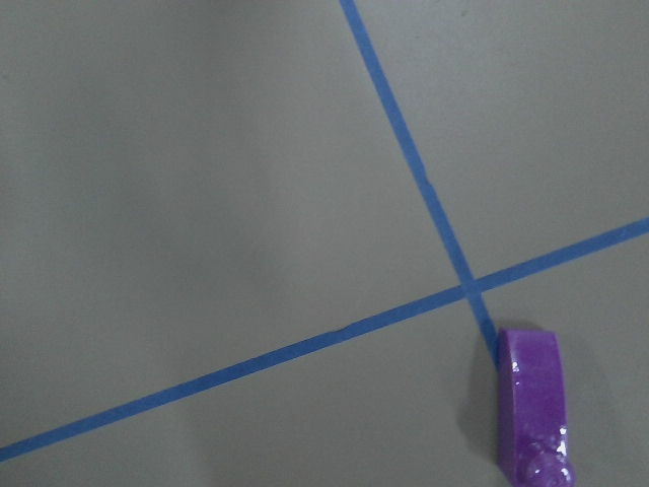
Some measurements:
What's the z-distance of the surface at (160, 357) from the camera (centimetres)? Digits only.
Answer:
35.1
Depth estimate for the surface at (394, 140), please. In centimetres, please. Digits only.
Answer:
34.3
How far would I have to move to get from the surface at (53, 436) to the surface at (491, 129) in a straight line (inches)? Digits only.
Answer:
15.6
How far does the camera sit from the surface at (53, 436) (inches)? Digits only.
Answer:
14.0
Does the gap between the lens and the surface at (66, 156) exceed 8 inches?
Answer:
Yes
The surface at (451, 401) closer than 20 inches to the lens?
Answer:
Yes
